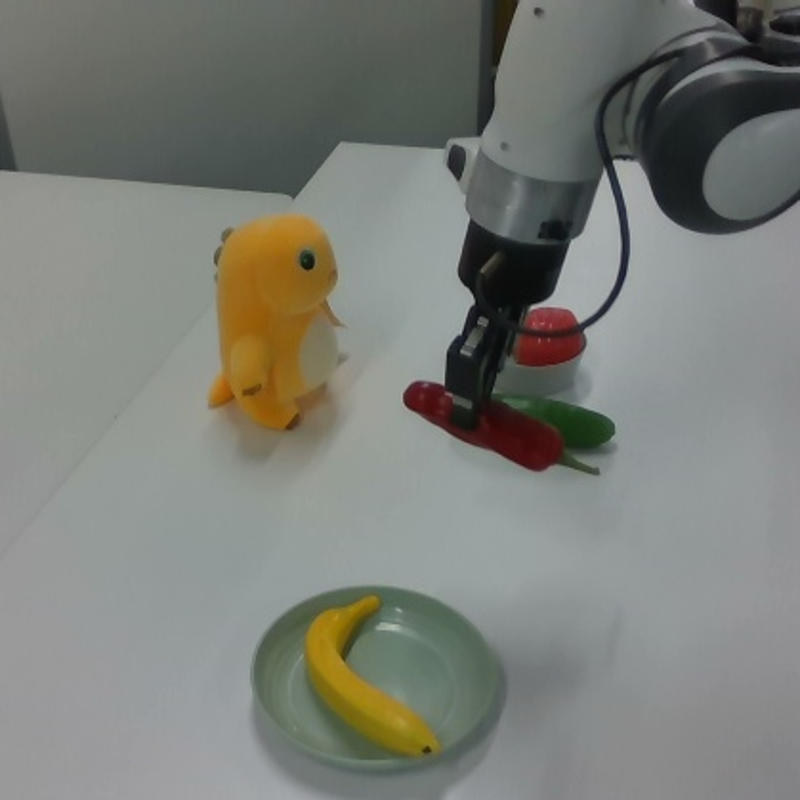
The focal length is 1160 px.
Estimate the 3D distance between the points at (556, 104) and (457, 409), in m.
0.262
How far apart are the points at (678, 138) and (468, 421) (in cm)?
30.0
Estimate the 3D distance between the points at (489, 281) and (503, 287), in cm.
1.0
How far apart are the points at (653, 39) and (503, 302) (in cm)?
20.1
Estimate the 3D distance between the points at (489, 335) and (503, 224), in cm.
8.9
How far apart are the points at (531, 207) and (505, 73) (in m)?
0.090
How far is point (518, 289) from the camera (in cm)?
84.1
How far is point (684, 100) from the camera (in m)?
0.702
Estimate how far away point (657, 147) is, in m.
0.712
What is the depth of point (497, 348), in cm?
88.7
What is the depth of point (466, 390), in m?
0.894
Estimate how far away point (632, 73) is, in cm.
75.6
